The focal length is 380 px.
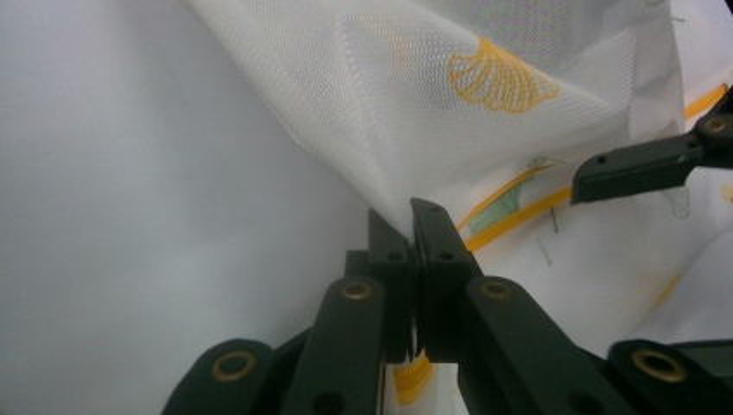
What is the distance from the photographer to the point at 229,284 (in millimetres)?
129

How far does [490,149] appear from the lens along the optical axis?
0.522 ft

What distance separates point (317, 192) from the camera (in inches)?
5.82

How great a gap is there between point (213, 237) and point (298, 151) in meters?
0.046

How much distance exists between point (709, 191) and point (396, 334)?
0.293 meters

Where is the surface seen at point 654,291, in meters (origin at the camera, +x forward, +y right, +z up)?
(0.214, 0.166, -0.048)

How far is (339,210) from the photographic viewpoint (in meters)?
0.150

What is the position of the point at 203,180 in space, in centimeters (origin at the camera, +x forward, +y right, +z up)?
(13.2, -5.8, 1.0)

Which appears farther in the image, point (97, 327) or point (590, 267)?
point (590, 267)

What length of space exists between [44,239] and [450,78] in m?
0.140

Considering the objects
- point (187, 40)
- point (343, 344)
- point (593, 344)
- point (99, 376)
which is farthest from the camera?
point (593, 344)

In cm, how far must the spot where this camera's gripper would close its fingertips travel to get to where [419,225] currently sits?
2.0

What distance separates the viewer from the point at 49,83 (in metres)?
0.119

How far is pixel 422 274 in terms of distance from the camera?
8.2cm

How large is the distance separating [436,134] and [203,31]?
9.7 centimetres

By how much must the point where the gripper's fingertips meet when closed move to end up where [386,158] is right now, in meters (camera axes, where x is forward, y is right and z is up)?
(0.004, -0.003, 0.023)

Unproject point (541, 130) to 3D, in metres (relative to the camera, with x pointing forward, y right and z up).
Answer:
(0.163, 0.077, 0.034)

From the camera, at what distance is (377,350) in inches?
2.25

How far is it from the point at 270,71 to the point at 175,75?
61mm

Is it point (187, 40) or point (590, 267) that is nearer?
point (187, 40)

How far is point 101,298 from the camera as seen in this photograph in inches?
4.52

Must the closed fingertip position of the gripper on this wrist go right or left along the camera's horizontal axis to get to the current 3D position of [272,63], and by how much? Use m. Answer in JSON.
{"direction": "left", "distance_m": 0.034}

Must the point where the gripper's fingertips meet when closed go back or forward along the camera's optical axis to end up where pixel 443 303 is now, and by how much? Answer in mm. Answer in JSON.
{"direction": "back", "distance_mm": 36}

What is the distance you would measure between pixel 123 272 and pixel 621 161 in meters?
0.198

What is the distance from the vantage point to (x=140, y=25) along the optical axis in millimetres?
133

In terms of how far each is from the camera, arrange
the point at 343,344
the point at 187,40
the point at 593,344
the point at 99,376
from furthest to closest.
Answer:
the point at 593,344 > the point at 187,40 > the point at 99,376 > the point at 343,344
